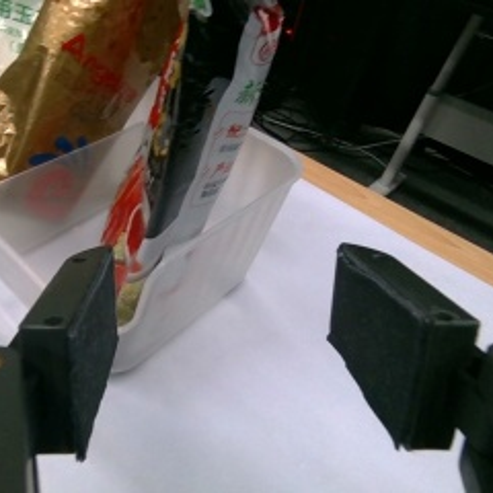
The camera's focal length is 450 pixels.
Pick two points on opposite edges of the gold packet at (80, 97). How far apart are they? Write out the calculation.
True size: about 7.3 cm
Edges: (17, 59), (124, 124)
Size in pixels = sqrt((124 - 17)^2 + (124 - 59)^2) = 125 px
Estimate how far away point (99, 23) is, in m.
0.225
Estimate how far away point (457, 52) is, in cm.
130.7
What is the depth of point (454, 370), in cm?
7.1
